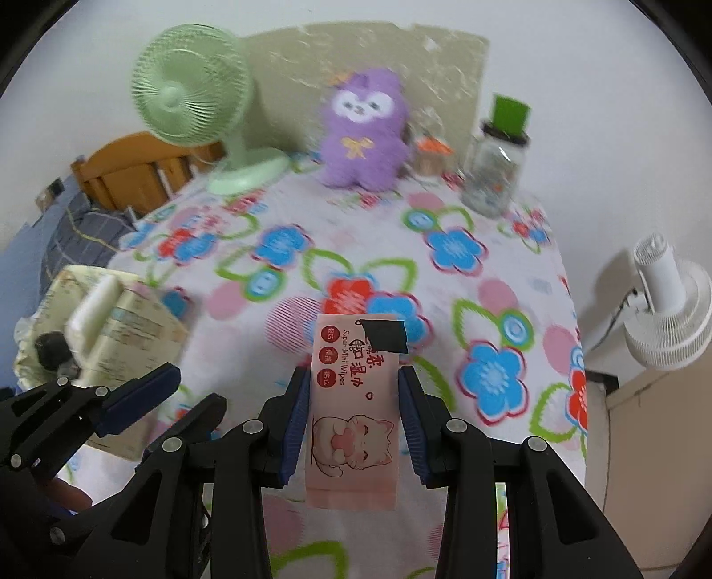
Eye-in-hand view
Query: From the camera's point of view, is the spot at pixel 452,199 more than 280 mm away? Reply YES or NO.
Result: YES.
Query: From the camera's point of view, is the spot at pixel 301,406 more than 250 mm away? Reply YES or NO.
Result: NO.
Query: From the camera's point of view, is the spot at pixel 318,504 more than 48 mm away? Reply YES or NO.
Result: YES.
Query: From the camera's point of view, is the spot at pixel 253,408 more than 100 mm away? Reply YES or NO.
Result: YES.
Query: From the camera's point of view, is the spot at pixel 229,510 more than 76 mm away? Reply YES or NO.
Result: NO.
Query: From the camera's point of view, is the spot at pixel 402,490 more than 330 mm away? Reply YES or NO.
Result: NO.
